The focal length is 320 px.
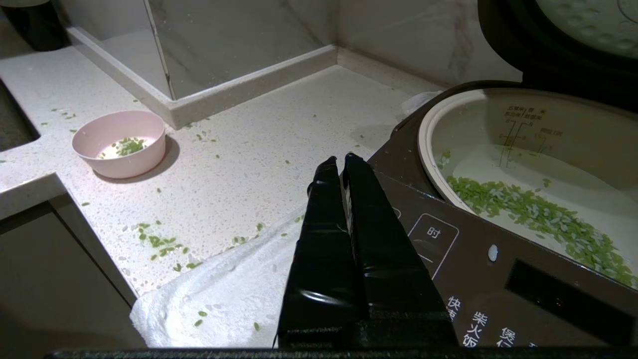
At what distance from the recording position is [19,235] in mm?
466

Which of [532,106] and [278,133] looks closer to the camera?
[532,106]

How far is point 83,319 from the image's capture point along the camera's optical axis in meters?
0.620

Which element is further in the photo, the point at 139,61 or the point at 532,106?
the point at 139,61

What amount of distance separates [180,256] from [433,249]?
0.305m

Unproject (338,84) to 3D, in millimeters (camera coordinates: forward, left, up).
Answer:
(681, -33, 212)

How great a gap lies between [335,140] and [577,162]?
317mm

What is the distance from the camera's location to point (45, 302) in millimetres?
549

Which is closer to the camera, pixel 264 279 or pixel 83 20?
pixel 264 279

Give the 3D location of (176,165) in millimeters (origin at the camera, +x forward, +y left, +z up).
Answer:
(468, 215, 26)

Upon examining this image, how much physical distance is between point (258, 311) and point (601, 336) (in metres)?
0.263

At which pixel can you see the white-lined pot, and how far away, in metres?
(528,165), 0.360 metres

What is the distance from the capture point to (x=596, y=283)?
0.130m

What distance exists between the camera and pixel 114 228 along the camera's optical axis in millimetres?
383

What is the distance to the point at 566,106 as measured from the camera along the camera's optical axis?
0.317 m

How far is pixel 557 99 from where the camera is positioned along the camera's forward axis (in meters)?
0.316

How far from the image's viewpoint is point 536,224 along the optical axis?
0.326 m

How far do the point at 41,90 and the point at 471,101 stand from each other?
2.410 ft
